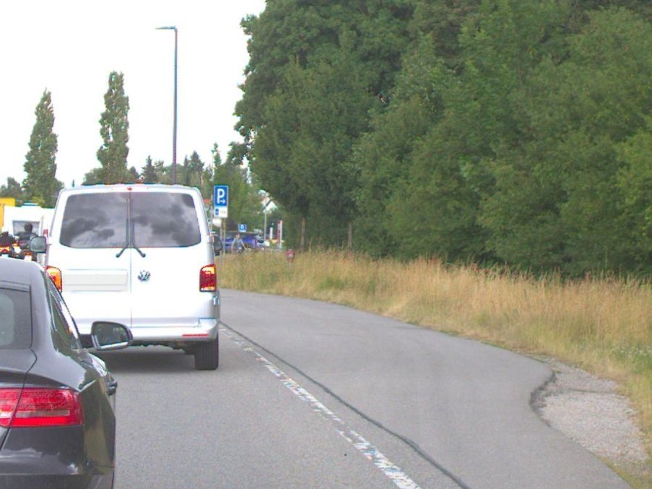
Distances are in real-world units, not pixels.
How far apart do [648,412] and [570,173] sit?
113 feet

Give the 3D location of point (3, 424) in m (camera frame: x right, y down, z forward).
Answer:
(-1.16, 0.64, 8.82)

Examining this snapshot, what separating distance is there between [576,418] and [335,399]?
2.09m

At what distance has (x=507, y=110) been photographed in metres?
58.7

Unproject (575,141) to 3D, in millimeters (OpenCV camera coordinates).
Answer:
(5485, -2252, 55064)

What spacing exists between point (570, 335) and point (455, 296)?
12.5 m

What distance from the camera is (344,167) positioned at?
79611 millimetres

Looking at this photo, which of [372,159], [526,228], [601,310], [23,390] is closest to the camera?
[23,390]

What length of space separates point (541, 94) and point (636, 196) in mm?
10027

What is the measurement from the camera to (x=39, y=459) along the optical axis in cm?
886

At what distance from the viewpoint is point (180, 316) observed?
2520 centimetres

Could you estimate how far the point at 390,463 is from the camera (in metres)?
15.8

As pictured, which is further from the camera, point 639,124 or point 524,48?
point 524,48

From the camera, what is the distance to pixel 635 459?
17004mm

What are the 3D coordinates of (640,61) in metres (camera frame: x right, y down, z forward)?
(6.27, -3.64, 49.93)

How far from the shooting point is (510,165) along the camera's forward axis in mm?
56627

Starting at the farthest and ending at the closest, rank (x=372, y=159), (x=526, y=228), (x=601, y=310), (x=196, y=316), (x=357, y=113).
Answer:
(x=357, y=113) → (x=372, y=159) → (x=526, y=228) → (x=601, y=310) → (x=196, y=316)

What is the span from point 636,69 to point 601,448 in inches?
1333

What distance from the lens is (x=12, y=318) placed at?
30.5 ft

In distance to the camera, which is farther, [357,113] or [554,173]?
[357,113]

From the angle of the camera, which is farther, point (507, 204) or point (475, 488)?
point (507, 204)

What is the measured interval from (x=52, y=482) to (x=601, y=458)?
27.2 feet

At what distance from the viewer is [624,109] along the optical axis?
4969 cm
